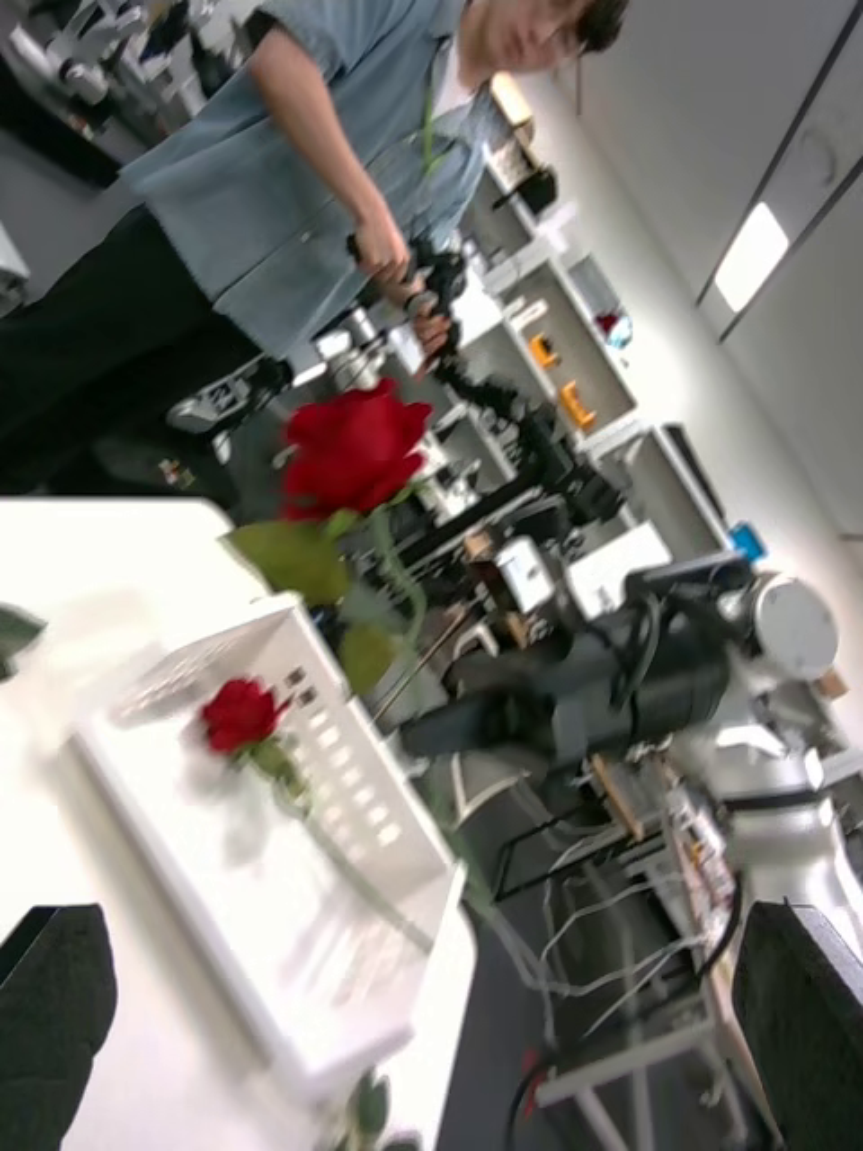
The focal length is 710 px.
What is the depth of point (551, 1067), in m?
2.570
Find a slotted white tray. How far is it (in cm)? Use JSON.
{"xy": [324, 984], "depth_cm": 63.8}
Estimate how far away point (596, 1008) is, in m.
3.026
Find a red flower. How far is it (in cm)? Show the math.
Position in the image: (241, 713)
Edges: (211, 749), (266, 689)
Size in pixels = √((266 − 211)² + (749 − 689)²) = 81 px
True size ≈ 7.5 cm
Distance = focal length × true size / size in pixels = 710 × 7.5 / 81 = 65.7 cm
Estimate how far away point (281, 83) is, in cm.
94.9
